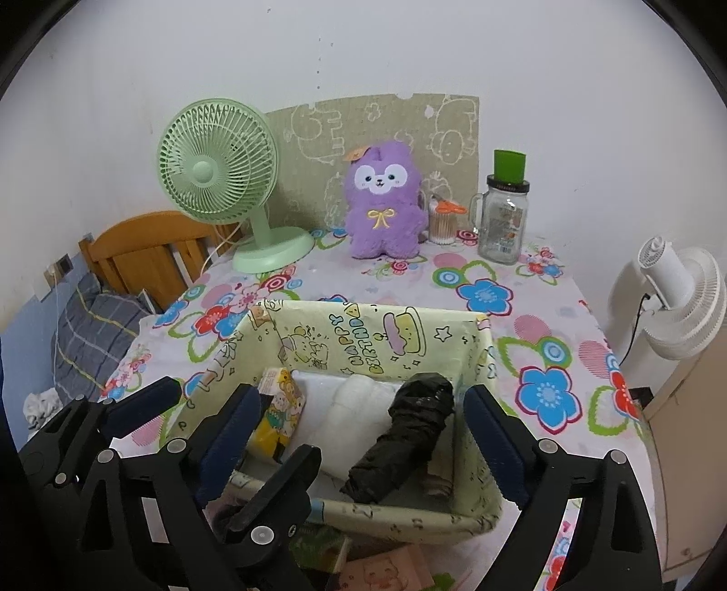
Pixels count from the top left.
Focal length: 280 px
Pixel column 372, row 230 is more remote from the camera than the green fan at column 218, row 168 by 4.7 inches.
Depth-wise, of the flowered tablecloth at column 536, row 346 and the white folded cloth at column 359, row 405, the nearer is the white folded cloth.
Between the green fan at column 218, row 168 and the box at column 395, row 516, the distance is 17.3 inches.
